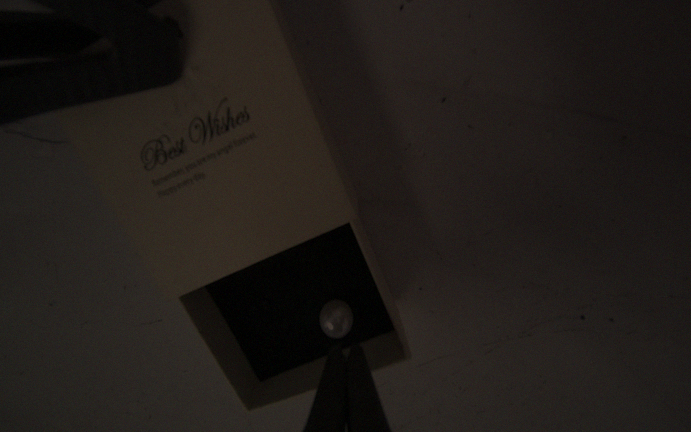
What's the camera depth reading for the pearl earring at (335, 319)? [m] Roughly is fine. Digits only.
0.11

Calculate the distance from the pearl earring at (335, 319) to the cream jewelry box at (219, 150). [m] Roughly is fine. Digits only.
0.08

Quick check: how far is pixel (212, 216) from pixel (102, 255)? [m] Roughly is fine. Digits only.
0.09

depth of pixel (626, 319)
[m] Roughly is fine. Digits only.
0.13

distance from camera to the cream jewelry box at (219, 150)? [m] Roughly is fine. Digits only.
0.09

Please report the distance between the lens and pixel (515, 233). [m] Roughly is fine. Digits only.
0.12

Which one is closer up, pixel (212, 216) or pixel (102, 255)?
pixel (212, 216)

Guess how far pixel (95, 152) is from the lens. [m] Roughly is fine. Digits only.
0.09

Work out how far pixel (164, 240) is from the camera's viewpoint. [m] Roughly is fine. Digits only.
0.09

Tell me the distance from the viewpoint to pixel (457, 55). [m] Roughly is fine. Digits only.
0.10

